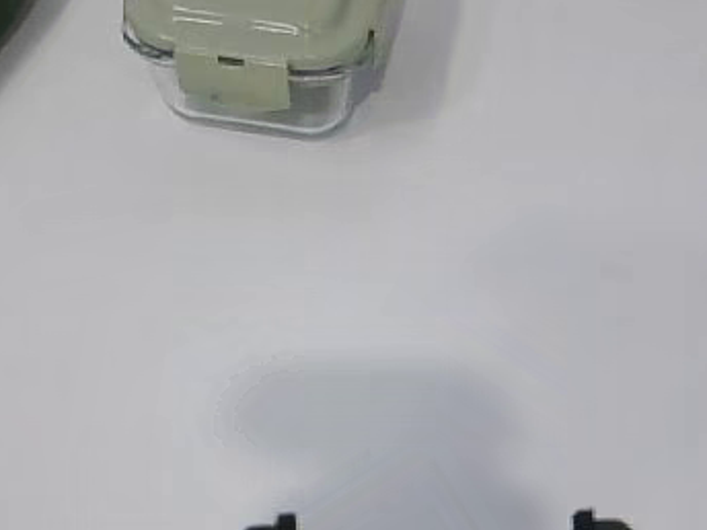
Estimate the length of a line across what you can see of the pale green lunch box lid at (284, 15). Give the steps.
Real size: about 10.1 cm
Endpoints: (126, 15), (383, 15)
Size in pixels = 383 - 126 = 257 px
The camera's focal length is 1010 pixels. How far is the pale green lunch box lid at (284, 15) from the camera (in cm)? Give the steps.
Distance = focal length * real size / size in pixels = 1010 * 10.1 / 257 = 39.7 cm
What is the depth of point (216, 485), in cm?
33.8
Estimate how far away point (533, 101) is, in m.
0.463
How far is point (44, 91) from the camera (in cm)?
43.9
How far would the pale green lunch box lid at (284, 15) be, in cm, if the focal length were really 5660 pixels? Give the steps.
Distance = focal length * real size / size in pixels = 5660 * 10.1 / 257 = 222.4 cm
